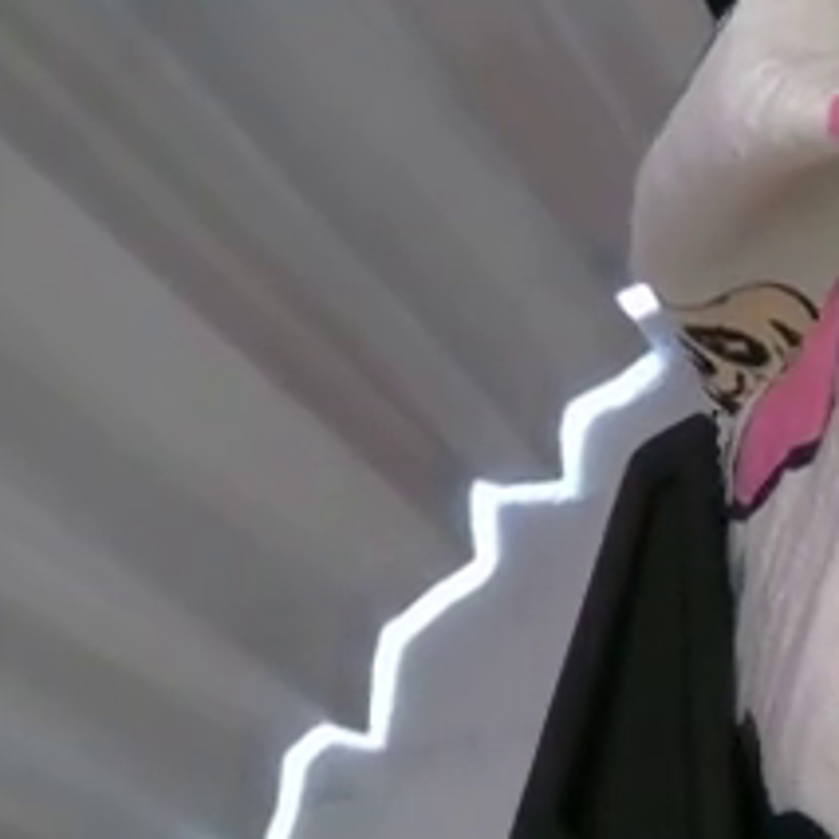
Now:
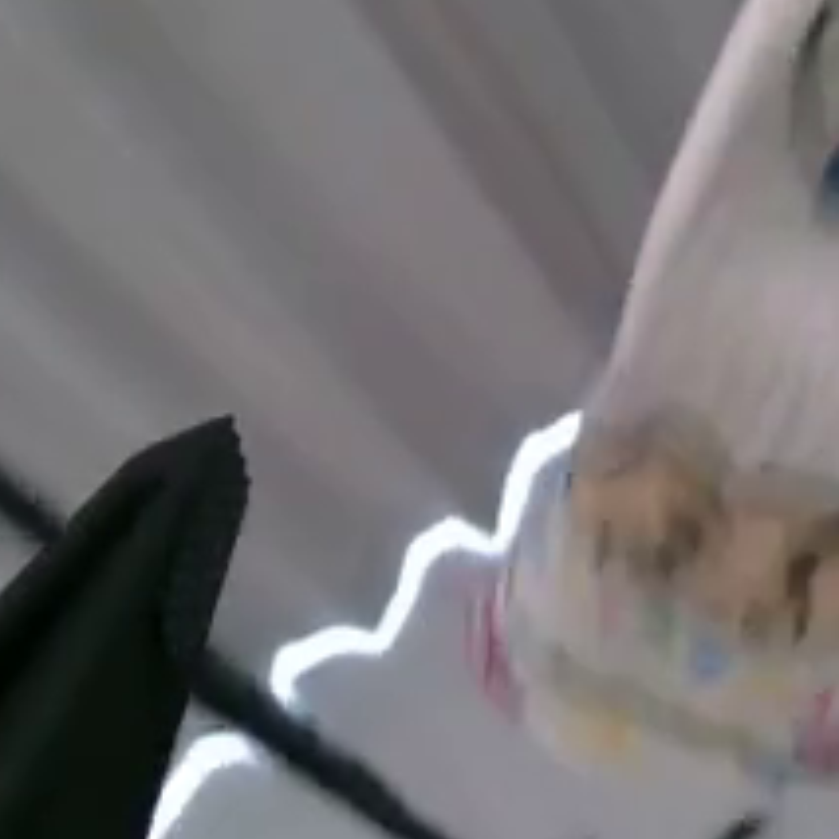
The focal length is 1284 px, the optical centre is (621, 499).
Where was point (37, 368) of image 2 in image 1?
out of view
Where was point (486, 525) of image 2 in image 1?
[356, 717]
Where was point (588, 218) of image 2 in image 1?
[404, 401]
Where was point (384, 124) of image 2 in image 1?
[181, 351]
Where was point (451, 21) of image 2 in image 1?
[232, 243]
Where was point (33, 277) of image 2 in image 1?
out of view
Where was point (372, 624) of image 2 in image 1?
out of view
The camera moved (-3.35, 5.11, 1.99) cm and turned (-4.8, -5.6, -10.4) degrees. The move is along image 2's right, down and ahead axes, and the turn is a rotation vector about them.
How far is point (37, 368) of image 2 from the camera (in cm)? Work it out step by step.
Same point in image 1: out of view, so can't triangulate
Depth ≈ 114.2 cm
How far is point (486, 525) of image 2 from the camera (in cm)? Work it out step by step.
Same point in image 1: (356, 717)
Lens distortion: small
Corrected for the turn = (356, 717) rotated by (4.8, 5.6, 10.4) degrees = (462, 567)
Parallax in y = 567 - 525 = 42 px
Pixels from centre = 567 - 499 = 68 px
Depth = (focal length * move down - pixels from centre * move ahead) / parallax = (1284 * 5.11 - 68 * 1.99) / 42 = (6561.24 - 135.32) / 42 = 6425.92 / 42 = 153.0 cm
